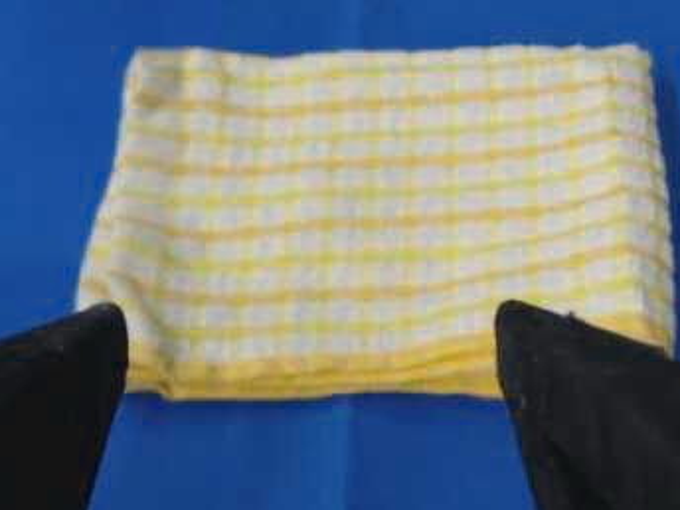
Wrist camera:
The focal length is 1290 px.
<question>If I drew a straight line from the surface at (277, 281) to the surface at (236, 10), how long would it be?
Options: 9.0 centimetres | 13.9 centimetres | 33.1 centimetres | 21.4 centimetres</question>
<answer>13.9 centimetres</answer>
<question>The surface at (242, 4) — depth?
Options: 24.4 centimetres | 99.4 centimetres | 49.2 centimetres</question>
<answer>49.2 centimetres</answer>
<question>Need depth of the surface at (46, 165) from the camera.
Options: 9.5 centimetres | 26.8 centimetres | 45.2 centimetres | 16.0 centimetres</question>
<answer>45.2 centimetres</answer>
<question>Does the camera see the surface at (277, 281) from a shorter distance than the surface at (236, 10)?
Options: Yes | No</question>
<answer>Yes</answer>
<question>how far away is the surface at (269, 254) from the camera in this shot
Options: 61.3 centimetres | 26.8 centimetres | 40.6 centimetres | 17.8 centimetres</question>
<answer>40.6 centimetres</answer>
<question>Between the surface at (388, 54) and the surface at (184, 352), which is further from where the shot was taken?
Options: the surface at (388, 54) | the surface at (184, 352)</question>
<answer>the surface at (388, 54)</answer>
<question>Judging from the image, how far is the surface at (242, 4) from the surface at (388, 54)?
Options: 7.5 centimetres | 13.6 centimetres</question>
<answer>7.5 centimetres</answer>
